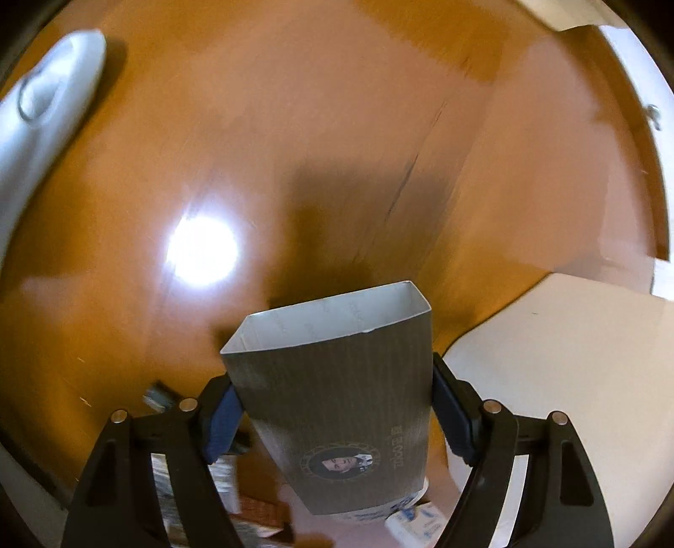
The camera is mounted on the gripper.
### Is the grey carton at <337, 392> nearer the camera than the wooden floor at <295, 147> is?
yes

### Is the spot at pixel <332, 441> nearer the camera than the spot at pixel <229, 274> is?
yes

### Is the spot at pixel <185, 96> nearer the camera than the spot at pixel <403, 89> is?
yes

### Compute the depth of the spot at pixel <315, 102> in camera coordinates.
11.6 cm

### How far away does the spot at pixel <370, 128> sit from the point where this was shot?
12.5 cm

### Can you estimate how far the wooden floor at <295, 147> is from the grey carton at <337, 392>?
11.5 cm

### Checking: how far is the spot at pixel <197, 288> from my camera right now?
13.0 cm

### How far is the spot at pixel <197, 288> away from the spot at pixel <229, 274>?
2.2 cm

